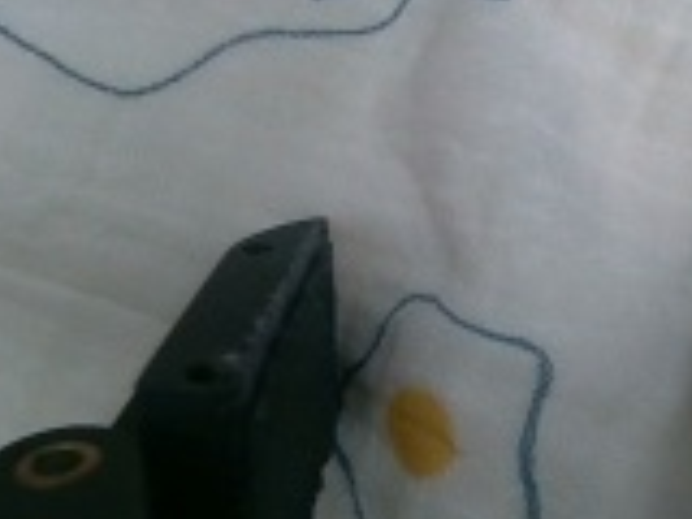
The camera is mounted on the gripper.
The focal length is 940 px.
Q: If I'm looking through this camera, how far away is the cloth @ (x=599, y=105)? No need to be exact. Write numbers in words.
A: Ten centimetres.
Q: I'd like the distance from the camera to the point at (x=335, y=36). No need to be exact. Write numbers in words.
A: Eleven centimetres.
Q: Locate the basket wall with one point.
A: Not in the image.
